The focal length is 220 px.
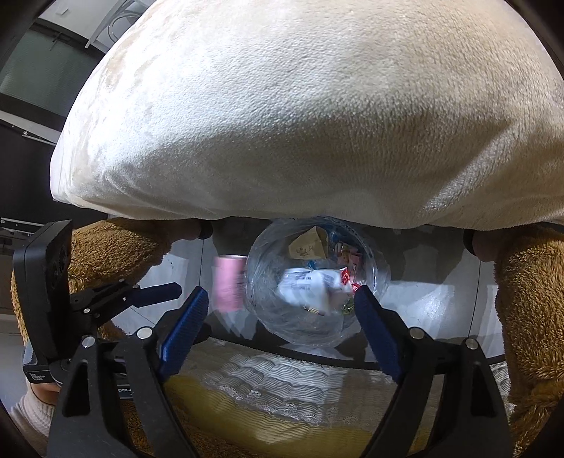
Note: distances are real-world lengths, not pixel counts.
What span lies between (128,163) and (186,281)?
645 mm

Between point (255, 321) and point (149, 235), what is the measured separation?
14.13 inches

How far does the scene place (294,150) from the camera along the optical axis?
9.2cm

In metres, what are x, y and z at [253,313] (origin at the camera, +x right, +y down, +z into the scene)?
(-0.048, 0.149, 0.386)

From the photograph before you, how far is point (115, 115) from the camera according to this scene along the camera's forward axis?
118 millimetres

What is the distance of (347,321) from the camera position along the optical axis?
1.289ft

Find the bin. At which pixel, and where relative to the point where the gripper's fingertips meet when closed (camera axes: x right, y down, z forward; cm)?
(382,278), offset (17.3, 4.0, 20.1)

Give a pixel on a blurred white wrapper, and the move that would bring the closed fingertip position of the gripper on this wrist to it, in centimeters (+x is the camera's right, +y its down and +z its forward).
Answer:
(310,285), offset (6.9, 8.2, 35.3)

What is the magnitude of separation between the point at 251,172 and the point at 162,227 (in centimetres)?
36.6

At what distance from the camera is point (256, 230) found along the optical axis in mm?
595

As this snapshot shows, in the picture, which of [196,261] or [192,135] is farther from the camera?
[196,261]

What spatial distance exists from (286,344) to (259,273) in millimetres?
227

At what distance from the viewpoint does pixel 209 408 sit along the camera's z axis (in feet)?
0.705

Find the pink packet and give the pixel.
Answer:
(229, 282)

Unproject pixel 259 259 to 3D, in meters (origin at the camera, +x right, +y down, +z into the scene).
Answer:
(-0.038, 0.051, 0.425)

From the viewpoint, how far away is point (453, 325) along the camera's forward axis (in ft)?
1.146

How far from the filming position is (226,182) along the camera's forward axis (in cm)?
13.5

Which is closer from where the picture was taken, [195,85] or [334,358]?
[195,85]

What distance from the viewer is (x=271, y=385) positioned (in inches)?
11.78
